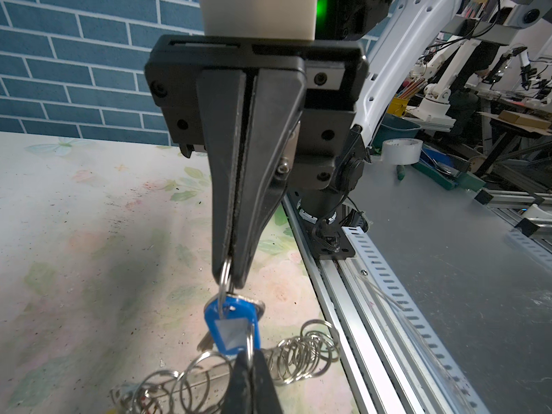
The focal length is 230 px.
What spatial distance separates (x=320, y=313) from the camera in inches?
11.41

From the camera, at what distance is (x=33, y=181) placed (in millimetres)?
351

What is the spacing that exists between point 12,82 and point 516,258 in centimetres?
105.8

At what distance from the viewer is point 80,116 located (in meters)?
0.516

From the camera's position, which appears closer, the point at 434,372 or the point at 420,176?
the point at 434,372

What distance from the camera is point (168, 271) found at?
280 mm

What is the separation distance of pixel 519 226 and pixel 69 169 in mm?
939

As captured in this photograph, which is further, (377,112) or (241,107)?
(377,112)

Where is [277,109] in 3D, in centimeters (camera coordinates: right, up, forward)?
(0.0, 3.2, 8.6)

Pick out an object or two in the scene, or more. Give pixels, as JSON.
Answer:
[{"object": "blue-tagged metal key", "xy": [233, 332]}]

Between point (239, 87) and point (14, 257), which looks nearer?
point (239, 87)

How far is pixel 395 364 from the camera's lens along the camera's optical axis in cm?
26.4

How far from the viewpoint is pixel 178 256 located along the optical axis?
30.2cm

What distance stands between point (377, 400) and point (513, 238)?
50.5 centimetres

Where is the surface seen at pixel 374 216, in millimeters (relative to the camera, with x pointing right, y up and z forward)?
(192, -21, 492)

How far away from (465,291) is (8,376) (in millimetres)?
558

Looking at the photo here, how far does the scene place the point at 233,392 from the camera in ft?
0.215

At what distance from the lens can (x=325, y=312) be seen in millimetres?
299
